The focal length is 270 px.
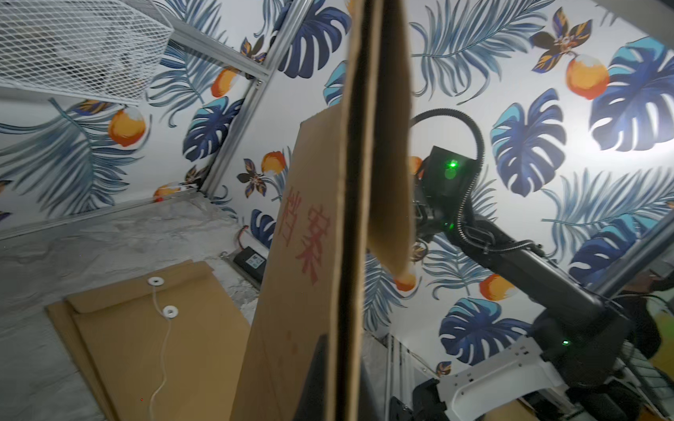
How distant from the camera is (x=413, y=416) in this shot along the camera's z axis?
551 mm

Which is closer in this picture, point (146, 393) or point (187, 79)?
point (146, 393)

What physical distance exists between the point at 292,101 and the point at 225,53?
0.241 meters

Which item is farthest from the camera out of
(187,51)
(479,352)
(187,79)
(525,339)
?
(479,352)

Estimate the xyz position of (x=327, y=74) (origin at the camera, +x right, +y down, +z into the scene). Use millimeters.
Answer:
(-28, -364, 742)

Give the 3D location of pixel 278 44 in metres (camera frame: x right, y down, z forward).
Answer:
(-0.167, -0.443, 0.738)

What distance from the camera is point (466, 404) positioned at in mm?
497

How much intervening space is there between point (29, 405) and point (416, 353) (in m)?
0.828

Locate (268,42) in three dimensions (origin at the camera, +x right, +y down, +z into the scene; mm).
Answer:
(-190, -439, 723)

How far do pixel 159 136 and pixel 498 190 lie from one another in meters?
0.840

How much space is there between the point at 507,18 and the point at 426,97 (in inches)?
9.27

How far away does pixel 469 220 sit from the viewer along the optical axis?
0.397 metres

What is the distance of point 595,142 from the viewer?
1.998 ft

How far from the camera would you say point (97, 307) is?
0.419m

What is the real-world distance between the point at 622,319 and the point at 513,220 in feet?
1.108

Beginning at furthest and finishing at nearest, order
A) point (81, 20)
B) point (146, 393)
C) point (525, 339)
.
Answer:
point (525, 339), point (146, 393), point (81, 20)

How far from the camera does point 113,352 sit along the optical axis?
39.3 cm

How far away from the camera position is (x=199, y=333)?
490 mm

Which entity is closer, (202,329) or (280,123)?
(202,329)

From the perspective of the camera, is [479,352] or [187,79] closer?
[187,79]

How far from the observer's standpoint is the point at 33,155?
41.7 cm

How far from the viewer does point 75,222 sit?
51.7 cm

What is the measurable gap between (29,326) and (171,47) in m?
0.465
